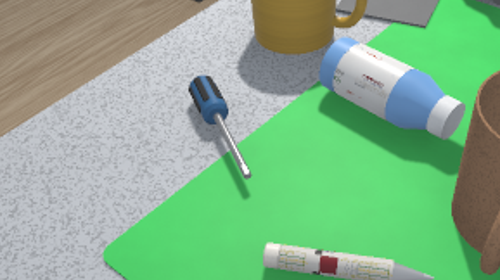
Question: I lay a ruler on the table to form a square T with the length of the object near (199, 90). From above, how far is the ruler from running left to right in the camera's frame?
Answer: 16 deg

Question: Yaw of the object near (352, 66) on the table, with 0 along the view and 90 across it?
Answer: 40 deg

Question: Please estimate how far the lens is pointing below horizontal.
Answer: 41 deg

